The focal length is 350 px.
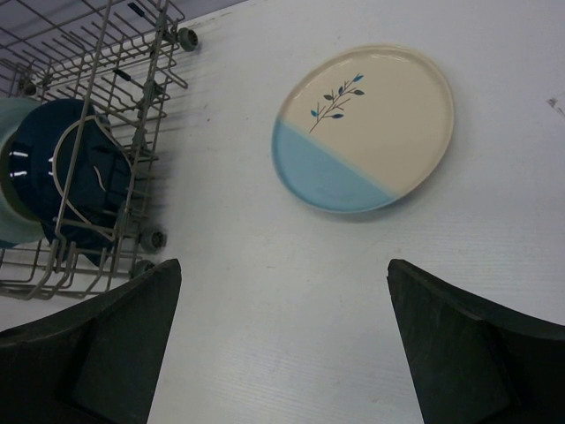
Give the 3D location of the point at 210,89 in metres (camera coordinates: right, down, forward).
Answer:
(-0.119, -0.194, 0.540)

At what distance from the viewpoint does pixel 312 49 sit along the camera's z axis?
47.2 cm

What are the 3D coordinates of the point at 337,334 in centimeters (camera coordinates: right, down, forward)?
(5.4, 12.7, 36.6)

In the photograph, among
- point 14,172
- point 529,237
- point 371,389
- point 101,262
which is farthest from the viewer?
point 101,262

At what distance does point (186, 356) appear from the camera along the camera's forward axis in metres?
0.441

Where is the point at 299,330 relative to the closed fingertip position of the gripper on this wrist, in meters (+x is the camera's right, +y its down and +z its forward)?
(0.016, 0.106, 0.236)

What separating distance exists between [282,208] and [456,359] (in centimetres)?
34.8

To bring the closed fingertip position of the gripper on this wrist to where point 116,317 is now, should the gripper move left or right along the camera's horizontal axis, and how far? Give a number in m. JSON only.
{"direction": "left", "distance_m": 0.045}

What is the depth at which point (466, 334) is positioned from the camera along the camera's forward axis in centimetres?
8.5

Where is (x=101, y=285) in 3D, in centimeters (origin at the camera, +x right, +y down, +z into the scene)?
(-29.0, 11.2, 53.8)

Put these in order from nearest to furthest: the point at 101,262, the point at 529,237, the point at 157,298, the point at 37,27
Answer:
the point at 157,298 < the point at 529,237 < the point at 101,262 < the point at 37,27

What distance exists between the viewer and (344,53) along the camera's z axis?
427 mm

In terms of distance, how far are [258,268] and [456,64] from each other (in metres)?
0.325

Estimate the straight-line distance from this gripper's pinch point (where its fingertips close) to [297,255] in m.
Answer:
0.261

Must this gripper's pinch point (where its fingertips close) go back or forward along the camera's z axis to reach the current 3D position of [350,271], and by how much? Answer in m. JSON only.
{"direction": "forward", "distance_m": 0.228}

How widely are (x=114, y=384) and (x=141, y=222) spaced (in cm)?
42.7

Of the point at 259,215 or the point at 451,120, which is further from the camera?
the point at 259,215

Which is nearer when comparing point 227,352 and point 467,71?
point 467,71

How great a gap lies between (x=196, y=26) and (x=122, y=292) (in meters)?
0.609

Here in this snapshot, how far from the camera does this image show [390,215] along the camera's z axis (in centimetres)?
37.2

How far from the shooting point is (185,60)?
583 mm

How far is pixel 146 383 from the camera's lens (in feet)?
0.373

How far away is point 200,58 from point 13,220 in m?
0.360

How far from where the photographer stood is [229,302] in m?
0.432

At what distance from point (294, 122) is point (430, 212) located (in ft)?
0.653

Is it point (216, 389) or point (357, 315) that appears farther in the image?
point (216, 389)

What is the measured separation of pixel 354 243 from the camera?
38.2 centimetres
